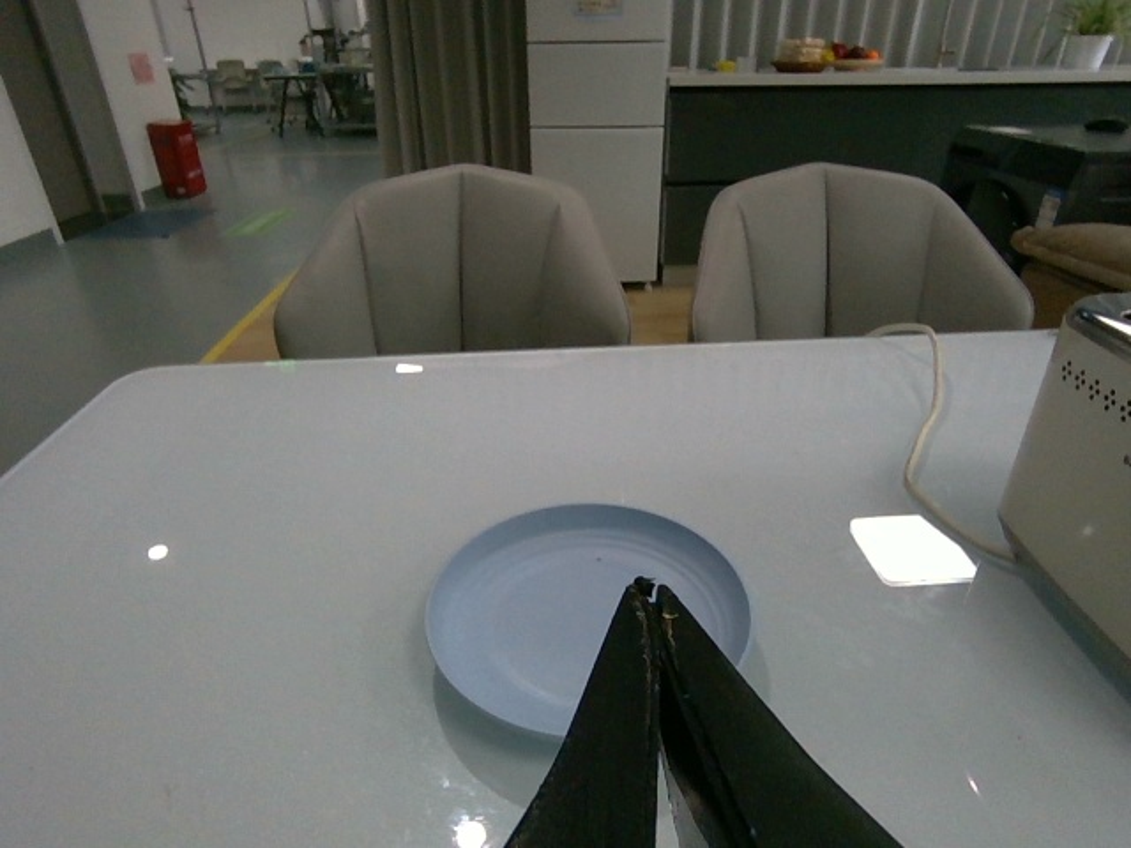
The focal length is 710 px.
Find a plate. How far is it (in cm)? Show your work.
Pixel: (532, 603)
Edge pixels: (438, 671), (717, 550)
Span in the image = sqrt((717 - 438)^2 + (671 - 550)^2) = 304 px
Actual span ≈ 19.7 cm
Depth = focal length * actual span / span in the image = 710 * 19.7 / 304 = 46.0 cm
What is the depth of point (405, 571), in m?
0.496
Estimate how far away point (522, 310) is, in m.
0.981
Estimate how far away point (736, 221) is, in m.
0.980
